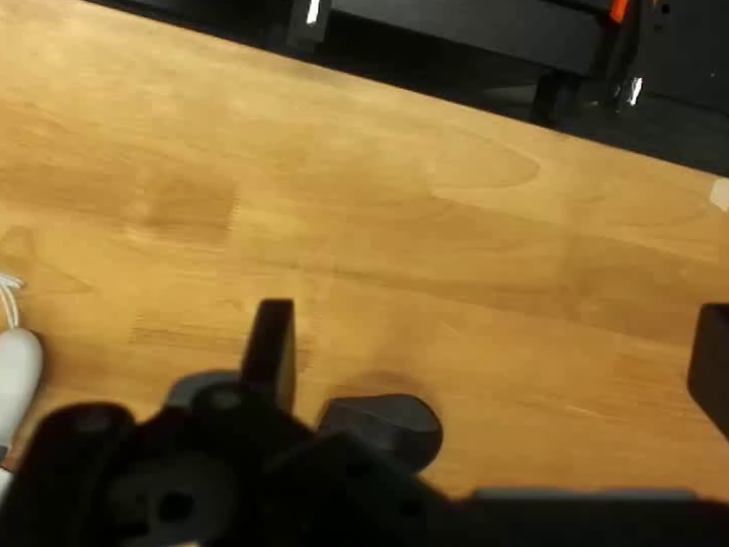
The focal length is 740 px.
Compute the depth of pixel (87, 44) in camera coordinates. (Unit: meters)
0.480 m, roughly.
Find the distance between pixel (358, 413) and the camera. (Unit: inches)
22.3 in, roughly.
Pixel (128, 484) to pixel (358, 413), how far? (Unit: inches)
approx 18.5 in
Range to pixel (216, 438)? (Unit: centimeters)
About 10.7 cm.
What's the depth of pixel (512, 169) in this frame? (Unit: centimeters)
That's 57.5 cm.
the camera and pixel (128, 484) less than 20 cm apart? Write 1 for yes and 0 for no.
1
